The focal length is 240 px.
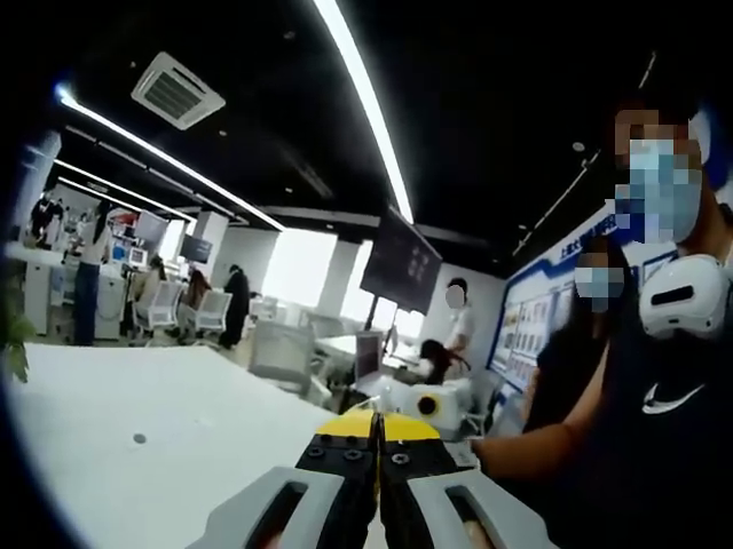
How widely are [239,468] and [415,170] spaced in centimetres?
300.0

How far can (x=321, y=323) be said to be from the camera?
170.37 inches

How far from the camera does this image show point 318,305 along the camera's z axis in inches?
205.13

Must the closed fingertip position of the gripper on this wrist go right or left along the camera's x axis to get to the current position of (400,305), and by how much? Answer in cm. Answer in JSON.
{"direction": "right", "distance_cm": 9.7}

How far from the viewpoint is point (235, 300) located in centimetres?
304.7

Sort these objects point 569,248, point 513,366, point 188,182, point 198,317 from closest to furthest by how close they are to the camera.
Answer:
1. point 569,248
2. point 198,317
3. point 513,366
4. point 188,182

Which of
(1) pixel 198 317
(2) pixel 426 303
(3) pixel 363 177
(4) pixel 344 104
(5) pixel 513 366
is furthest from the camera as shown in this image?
(3) pixel 363 177

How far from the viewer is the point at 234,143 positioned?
2.37 meters

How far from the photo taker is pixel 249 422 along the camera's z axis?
23.94 inches

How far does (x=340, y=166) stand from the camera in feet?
9.46

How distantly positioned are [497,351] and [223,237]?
6978mm

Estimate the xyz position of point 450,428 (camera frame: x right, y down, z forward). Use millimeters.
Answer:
(77, 139, 227)

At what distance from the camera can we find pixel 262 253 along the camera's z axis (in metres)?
5.49

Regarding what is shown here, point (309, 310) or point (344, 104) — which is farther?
point (309, 310)

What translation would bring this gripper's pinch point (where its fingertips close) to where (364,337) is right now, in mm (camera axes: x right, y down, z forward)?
(-62, 121, 944)

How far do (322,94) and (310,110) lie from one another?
0.28m

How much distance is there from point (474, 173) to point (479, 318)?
9.654 feet

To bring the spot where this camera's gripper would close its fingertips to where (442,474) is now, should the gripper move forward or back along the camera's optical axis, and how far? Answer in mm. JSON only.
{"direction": "back", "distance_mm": 68}

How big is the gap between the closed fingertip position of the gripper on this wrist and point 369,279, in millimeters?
770

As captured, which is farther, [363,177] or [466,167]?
[363,177]

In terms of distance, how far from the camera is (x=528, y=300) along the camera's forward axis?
9.821 ft

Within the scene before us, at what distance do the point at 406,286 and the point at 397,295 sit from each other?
0.07 meters

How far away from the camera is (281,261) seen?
215.23 inches

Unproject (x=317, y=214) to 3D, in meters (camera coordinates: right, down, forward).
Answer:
(-1.198, -1.654, 4.419)

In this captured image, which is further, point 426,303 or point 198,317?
point 198,317

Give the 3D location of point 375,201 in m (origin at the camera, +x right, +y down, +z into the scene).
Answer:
(-0.070, -1.594, 3.745)

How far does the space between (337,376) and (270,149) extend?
117.78 inches
